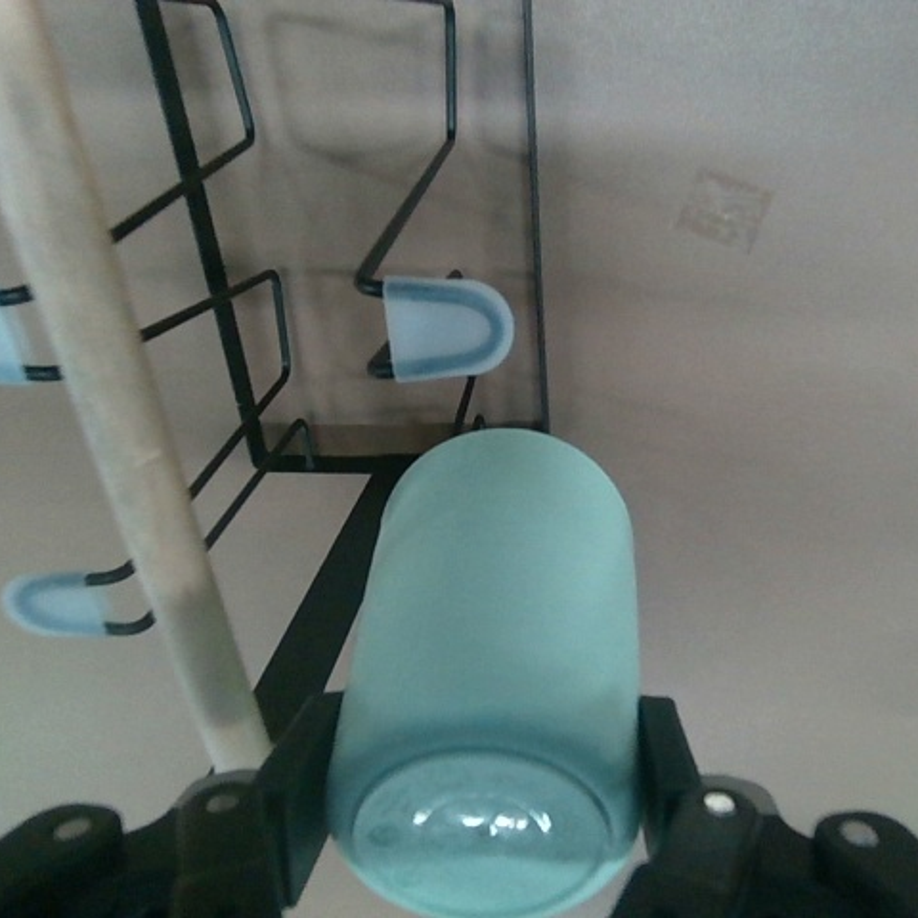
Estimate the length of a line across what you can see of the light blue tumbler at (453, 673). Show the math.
Actual span ≈ 5.4 cm
Opposite edges: (350, 673), (637, 673)
Span in the image = 637 - 350 = 287 px
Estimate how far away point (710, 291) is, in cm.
28.9
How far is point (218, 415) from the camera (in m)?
0.328
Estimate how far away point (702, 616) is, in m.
0.368
